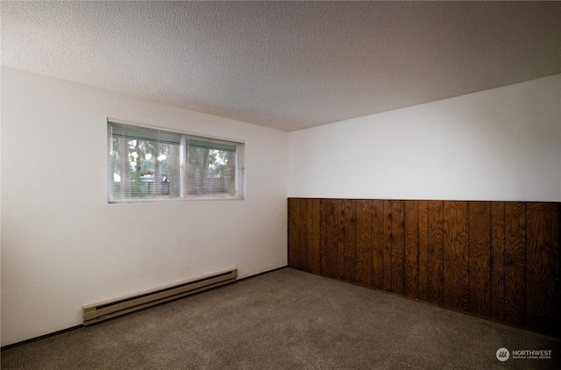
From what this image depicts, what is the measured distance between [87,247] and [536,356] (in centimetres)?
398

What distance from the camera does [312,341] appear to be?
2.26 metres

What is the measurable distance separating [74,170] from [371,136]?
341 cm

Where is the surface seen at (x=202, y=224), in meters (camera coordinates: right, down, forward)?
(-1.03, 0.52, 3.50)

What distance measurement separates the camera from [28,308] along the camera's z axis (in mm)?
2291

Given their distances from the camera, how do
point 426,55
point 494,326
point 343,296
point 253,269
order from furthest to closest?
point 253,269, point 343,296, point 494,326, point 426,55

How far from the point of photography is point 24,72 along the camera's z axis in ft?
7.54

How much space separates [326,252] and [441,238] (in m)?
1.61

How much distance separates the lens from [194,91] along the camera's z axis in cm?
277

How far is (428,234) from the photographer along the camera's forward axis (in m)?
3.08

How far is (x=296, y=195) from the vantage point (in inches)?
179

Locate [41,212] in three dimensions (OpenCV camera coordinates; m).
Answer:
(-2.12, 0.25, 2.37)

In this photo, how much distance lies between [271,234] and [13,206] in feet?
9.97

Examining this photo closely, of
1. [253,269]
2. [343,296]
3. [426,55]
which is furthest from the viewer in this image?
[253,269]

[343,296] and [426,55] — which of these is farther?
[343,296]

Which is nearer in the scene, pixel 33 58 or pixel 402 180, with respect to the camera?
pixel 33 58

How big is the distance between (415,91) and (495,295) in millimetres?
2175

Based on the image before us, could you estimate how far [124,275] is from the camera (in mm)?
2824

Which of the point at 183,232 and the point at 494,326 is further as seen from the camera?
the point at 183,232

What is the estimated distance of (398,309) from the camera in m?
2.90

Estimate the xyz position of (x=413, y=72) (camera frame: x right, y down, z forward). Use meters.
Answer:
(1.17, -0.99, 2.34)

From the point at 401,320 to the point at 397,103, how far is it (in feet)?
7.75

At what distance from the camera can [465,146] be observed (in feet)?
9.39
